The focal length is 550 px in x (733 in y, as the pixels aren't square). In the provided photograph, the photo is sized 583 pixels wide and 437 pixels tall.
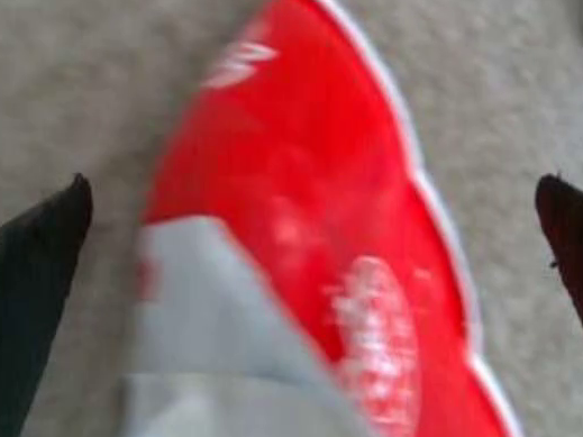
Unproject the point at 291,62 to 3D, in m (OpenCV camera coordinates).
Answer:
(0.000, -0.038, 0.174)

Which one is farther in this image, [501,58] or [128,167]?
[501,58]

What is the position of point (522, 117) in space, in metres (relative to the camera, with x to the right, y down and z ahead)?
(0.105, -0.035, 0.249)

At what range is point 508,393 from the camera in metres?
0.227

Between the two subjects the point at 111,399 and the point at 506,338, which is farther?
the point at 506,338

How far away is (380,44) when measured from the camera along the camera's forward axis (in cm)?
21.0

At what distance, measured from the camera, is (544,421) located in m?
0.235

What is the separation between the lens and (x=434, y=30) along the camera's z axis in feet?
0.740

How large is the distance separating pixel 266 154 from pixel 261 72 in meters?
0.021

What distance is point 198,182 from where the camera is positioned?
6.23 inches

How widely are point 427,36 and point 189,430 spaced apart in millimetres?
151

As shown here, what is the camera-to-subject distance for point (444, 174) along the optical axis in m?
0.220

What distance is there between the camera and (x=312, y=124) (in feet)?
0.564

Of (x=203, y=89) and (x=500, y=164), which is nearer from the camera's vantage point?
(x=203, y=89)

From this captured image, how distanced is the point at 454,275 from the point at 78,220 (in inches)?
5.68

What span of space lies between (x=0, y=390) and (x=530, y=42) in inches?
9.88

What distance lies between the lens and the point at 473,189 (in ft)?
0.747

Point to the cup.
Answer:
(339, 245)
